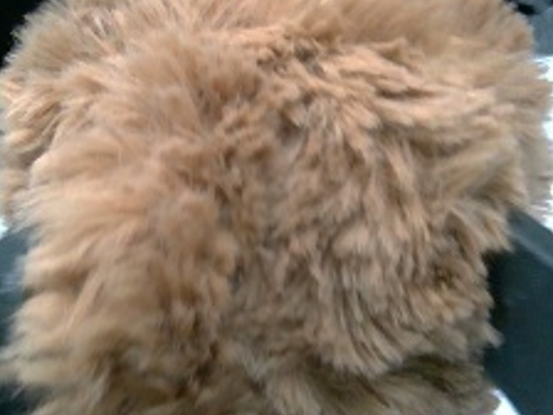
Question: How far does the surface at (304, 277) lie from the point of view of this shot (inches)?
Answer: I'd say 2.8 inches.

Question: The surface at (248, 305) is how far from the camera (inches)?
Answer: 2.7 inches, roughly.

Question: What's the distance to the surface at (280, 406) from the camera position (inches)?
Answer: Roughly 2.8 inches from the viewpoint.

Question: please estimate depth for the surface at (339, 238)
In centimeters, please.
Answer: Depth: 7.0 centimeters.

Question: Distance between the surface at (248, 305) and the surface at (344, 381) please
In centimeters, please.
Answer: I'd say 1.8 centimeters.

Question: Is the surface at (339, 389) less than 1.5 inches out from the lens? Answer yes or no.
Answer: No

